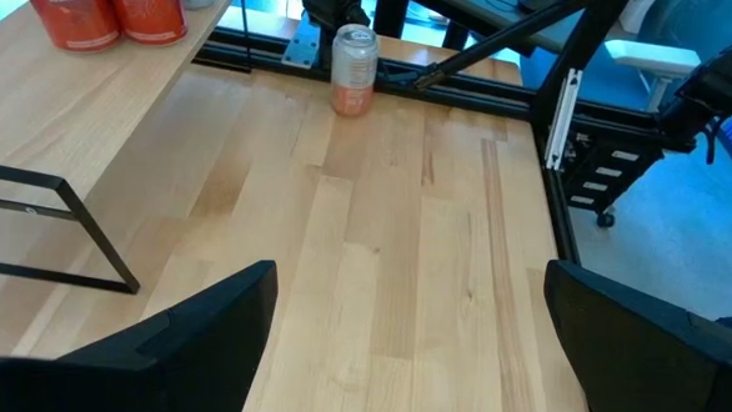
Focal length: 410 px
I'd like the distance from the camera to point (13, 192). 31 cm
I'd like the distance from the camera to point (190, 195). 50 cm
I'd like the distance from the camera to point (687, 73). 107 cm
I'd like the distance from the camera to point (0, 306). 39 cm
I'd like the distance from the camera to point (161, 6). 41 cm
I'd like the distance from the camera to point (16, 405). 4 cm
